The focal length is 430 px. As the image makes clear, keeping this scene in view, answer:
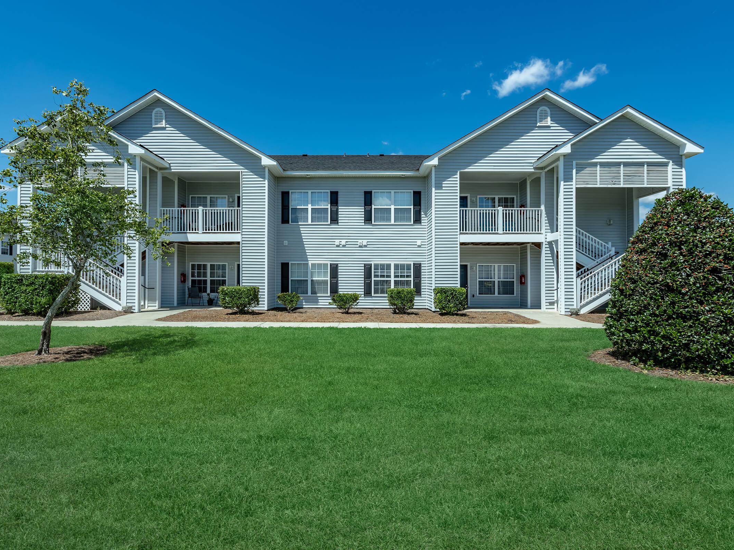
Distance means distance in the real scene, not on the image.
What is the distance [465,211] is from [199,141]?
12.1m

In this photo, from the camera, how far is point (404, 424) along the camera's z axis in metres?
4.69

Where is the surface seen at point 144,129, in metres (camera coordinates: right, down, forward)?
(-9.81, -6.41, 18.97)

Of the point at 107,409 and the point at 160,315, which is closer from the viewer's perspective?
the point at 107,409

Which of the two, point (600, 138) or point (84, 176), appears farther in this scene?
point (600, 138)

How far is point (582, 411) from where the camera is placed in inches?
202

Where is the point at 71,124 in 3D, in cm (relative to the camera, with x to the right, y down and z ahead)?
(-604, -306, 880)

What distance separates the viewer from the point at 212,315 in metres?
16.2

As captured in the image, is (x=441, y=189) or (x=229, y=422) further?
(x=441, y=189)

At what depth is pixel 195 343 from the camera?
9595 mm

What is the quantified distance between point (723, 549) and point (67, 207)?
391 inches

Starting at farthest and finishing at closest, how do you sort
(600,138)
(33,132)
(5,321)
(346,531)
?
(600,138)
(5,321)
(33,132)
(346,531)

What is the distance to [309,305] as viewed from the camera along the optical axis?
66.3ft

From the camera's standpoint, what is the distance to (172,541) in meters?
2.75

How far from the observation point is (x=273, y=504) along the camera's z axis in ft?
10.3

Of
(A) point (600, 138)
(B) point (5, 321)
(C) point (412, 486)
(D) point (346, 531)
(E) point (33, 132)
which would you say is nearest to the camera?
(D) point (346, 531)

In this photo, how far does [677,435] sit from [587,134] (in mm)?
15810

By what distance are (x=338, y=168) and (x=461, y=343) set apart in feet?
41.8

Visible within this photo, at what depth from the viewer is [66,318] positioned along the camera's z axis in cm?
1489

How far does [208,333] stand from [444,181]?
39.5ft

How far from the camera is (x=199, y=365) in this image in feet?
24.6

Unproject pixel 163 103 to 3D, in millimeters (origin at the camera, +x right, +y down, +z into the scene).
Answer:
(-8860, -7468, 18814)

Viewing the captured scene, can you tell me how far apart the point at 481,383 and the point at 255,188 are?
15.0 meters
